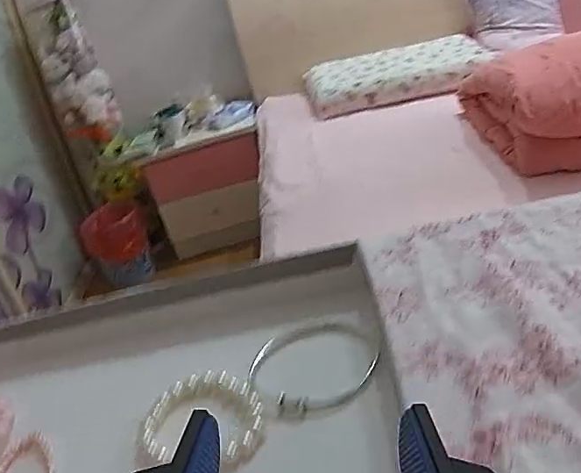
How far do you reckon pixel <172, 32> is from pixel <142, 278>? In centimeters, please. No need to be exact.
101 centimeters
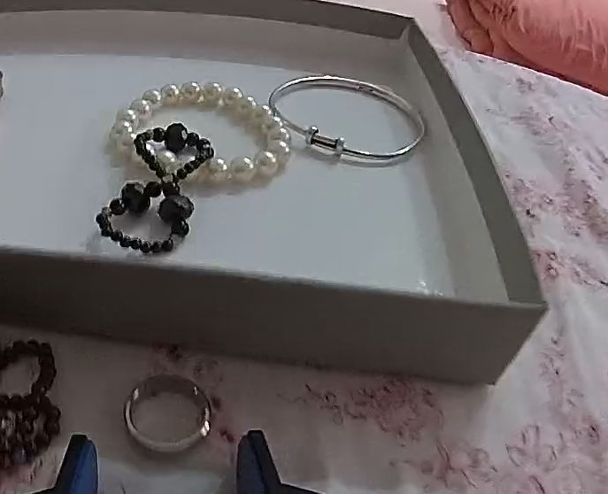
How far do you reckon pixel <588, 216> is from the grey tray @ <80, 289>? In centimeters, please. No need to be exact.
22 centimeters
